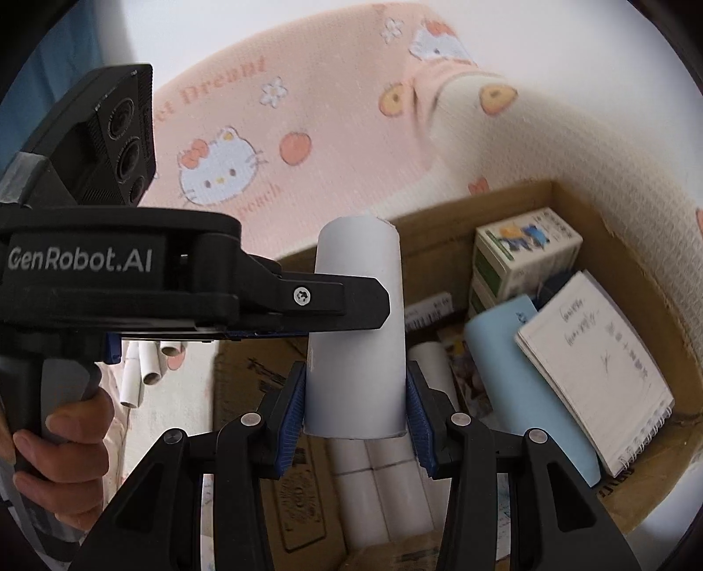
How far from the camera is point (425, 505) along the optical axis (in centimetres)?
18.8

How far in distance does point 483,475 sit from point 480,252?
0.605 ft

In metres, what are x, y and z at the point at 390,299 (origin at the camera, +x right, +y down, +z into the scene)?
(0.017, 0.003, 0.113)

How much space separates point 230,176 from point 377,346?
0.504 m

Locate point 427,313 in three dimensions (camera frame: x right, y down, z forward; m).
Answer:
(0.079, 0.021, 0.270)

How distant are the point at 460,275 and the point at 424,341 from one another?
10.2cm

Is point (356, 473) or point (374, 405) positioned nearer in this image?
point (374, 405)

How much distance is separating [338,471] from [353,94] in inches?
23.17

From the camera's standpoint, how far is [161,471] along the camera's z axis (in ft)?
0.174

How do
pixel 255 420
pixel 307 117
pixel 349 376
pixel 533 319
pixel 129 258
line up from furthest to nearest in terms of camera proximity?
pixel 307 117, pixel 533 319, pixel 349 376, pixel 255 420, pixel 129 258

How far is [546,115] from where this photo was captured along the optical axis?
0.174m

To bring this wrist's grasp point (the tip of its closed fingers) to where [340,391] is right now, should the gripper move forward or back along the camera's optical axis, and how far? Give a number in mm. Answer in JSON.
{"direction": "back", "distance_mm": 30}

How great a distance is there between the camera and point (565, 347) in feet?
0.454

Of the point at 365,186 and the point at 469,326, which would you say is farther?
the point at 365,186

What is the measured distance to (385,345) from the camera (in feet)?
0.346

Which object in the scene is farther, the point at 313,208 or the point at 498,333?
the point at 313,208

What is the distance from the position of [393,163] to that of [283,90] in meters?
0.264

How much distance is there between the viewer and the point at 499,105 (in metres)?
0.227

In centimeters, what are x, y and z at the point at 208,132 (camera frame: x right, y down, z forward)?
(-26.5, -30.0, 39.1)

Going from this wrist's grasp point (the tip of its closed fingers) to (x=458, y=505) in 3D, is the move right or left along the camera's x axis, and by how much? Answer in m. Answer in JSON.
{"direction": "right", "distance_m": 0.024}

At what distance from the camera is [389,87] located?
1.357ft

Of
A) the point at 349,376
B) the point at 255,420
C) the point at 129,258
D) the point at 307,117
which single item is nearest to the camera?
the point at 129,258

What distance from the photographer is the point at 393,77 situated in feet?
1.307

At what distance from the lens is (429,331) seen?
0.971 ft

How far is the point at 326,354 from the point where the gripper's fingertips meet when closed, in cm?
2.9

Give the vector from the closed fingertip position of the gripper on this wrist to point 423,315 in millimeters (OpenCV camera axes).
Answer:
(73, -14, 141)

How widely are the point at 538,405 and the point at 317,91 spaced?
1.822ft
